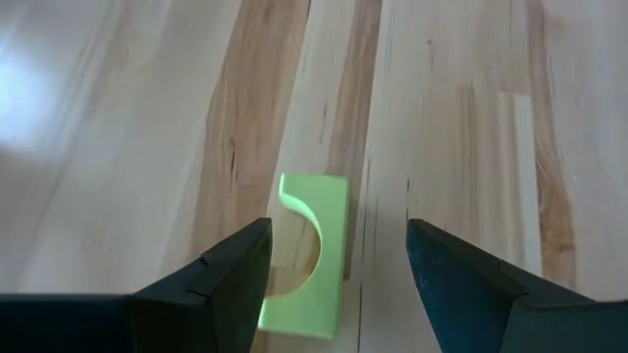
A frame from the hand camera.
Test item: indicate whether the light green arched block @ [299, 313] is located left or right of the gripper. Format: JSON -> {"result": "left"}
